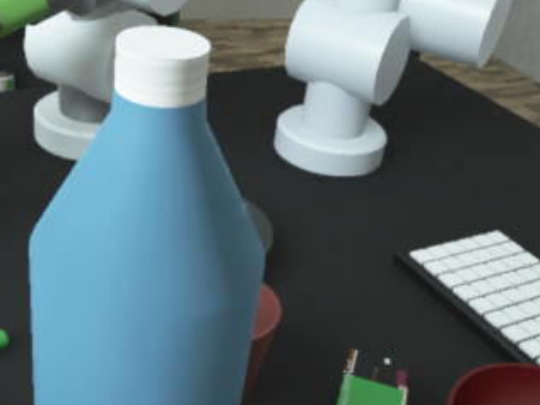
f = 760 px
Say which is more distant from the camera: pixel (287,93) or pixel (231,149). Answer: pixel (287,93)
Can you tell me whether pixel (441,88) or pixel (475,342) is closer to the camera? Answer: pixel (475,342)
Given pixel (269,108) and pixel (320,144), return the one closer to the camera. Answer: pixel (320,144)
